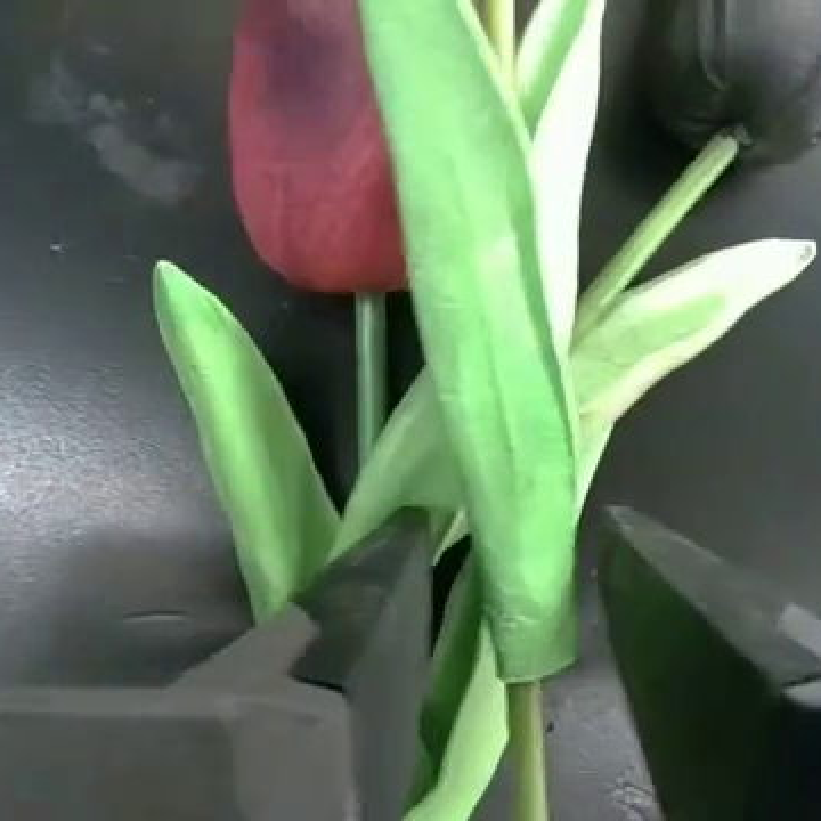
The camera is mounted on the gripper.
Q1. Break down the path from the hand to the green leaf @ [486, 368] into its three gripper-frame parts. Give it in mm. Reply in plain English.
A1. Move the gripper 6 mm to the left, 30 mm up and 11 mm back.

